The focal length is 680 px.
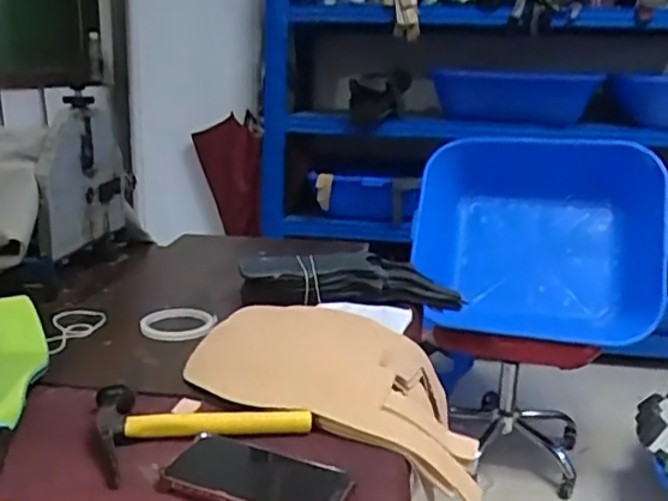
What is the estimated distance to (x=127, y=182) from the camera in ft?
3.661

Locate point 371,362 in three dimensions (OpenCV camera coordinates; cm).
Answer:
(3.9, 11.9, 71.6)

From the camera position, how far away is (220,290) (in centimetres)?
102.5

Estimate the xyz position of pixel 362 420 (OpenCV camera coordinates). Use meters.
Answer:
(0.027, 0.161, 0.642)

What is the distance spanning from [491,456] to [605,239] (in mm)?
634

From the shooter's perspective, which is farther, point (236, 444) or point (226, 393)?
point (226, 393)

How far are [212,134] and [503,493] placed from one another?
1608 mm

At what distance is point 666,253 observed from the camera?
160.4 centimetres

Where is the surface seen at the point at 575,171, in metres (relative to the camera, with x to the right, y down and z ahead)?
(0.650, -0.212, 1.826)

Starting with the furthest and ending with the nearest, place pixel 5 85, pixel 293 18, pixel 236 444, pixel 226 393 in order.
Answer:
pixel 293 18, pixel 5 85, pixel 226 393, pixel 236 444

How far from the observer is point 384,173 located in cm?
244.2

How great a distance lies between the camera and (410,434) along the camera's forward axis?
643mm

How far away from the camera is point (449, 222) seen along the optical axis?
1.815 m

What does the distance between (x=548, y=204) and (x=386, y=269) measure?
0.946 meters

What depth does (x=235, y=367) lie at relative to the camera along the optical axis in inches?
27.98

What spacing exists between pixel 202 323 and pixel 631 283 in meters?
1.193

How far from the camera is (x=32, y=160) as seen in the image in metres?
0.884

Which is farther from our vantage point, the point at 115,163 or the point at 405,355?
the point at 115,163

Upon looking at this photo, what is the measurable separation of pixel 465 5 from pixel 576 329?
1169 mm

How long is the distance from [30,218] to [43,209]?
0.092ft

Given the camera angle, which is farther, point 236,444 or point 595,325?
point 595,325

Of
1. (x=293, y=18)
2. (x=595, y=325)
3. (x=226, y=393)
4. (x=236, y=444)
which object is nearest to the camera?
(x=236, y=444)

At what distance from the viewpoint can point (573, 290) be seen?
1.708m
